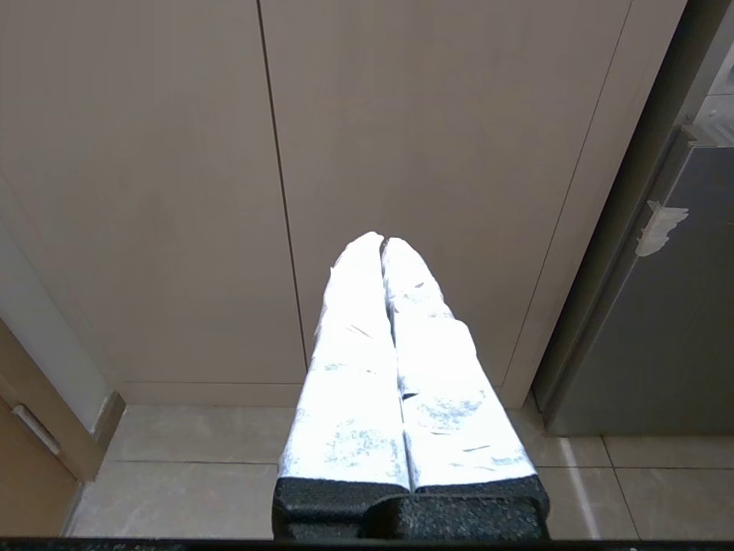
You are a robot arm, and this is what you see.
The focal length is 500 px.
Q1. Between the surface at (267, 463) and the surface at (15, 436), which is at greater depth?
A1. The surface at (267, 463)

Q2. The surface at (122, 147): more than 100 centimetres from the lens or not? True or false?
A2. False

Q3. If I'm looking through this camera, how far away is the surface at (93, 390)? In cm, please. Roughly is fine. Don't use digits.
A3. One hundred eleven centimetres

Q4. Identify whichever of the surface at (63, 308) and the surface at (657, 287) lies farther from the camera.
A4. The surface at (63, 308)

